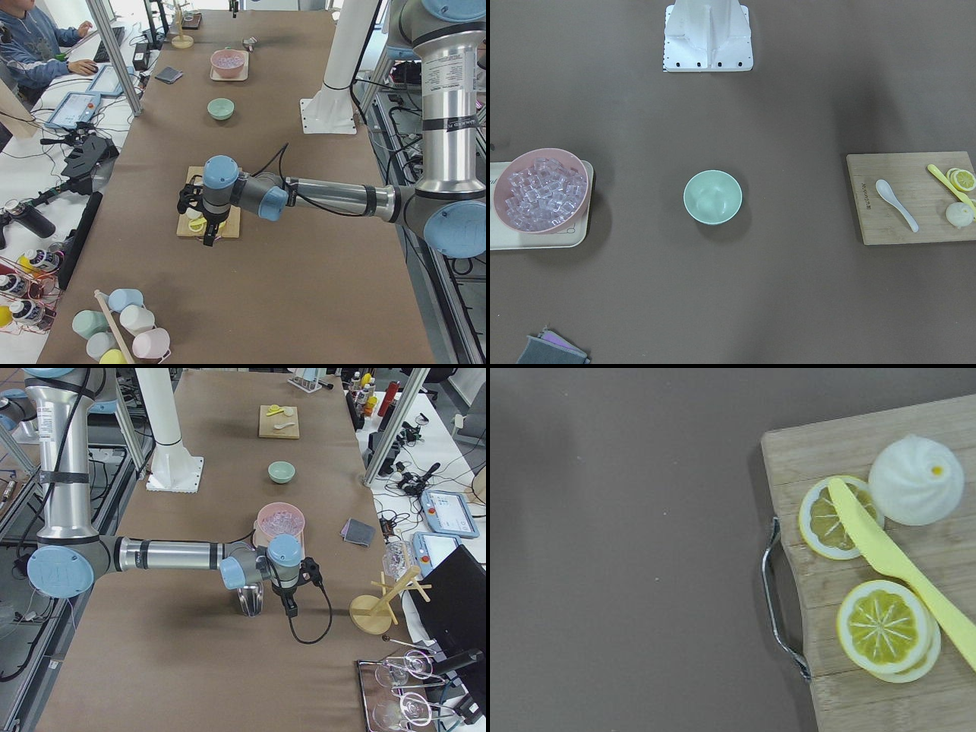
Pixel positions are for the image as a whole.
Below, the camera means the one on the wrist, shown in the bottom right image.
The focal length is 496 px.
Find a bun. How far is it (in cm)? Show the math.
Location: (916, 480)
Opposite edges: (874, 502), (958, 460)
Span in the image = √((958 − 874)² + (502 − 460)²) = 94 px
True span ≈ 5.8 cm
Distance from the camera = focal length × true span / span in the image = 496 × 5.8 / 94 = 30.6 cm
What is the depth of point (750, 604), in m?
0.356
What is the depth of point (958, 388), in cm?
37.2
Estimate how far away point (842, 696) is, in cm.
33.0
